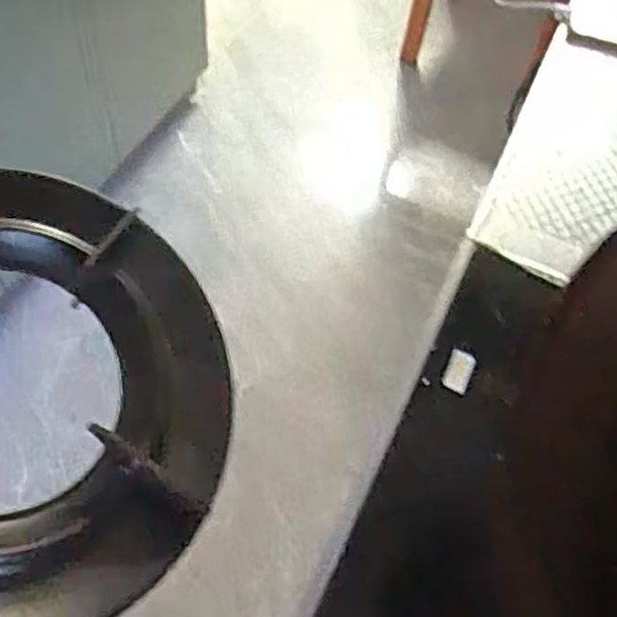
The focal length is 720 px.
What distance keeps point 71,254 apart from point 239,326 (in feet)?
3.208

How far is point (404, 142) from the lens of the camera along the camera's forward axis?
1.857 metres

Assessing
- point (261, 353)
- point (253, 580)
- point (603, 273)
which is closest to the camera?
point (603, 273)

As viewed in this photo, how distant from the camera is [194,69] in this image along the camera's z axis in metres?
1.600

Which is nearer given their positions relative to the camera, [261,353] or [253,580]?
[253,580]

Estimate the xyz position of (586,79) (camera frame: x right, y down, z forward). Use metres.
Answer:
(0.279, -0.236, 0.749)

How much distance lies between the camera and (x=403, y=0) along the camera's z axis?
74.82 inches

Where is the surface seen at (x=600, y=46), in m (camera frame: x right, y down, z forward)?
(0.300, -0.276, 0.763)

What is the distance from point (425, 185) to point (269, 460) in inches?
31.51

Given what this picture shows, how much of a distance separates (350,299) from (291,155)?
527mm

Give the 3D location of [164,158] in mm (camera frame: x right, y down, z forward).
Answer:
(-334, -347, 1607)

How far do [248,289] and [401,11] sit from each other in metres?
0.950

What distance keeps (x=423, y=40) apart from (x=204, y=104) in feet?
1.986

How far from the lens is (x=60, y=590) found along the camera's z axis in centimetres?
35.0

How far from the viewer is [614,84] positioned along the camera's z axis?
2.437 ft

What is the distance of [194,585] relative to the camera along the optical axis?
1.190 metres

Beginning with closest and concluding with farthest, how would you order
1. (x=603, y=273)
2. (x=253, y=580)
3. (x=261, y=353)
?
1. (x=603, y=273)
2. (x=253, y=580)
3. (x=261, y=353)

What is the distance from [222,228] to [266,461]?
1.538 ft

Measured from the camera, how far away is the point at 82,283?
43.2cm

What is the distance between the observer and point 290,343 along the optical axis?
1.428 meters

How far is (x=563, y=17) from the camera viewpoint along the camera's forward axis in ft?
2.555
